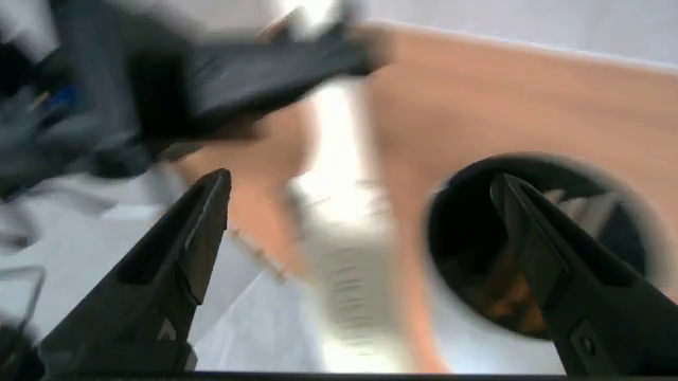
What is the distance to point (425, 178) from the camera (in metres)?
0.521

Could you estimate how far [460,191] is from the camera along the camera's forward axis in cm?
25.6

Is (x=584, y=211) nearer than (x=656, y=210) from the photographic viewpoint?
Yes

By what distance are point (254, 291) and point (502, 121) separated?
1201 mm

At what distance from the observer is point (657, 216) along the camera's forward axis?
0.388 meters

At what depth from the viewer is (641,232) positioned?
0.206 meters

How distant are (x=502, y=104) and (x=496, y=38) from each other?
0.169m

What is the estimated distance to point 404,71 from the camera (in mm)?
707

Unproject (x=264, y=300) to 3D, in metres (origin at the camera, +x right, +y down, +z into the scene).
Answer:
(-0.294, 0.447, 1.408)

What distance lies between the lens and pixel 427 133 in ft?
1.891

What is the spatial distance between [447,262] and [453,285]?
0.055 feet

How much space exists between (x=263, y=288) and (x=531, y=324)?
1.351m

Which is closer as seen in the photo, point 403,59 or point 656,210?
point 656,210

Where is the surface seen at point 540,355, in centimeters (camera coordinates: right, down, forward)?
(11.1, 8.9, 18.5)

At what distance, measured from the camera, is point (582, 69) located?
1.849 feet

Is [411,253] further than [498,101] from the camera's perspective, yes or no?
No

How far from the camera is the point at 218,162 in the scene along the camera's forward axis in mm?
695

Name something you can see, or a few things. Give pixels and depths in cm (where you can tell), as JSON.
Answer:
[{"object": "blurred spatula", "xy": [339, 243]}, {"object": "holder", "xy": [440, 227], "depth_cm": 24.7}]
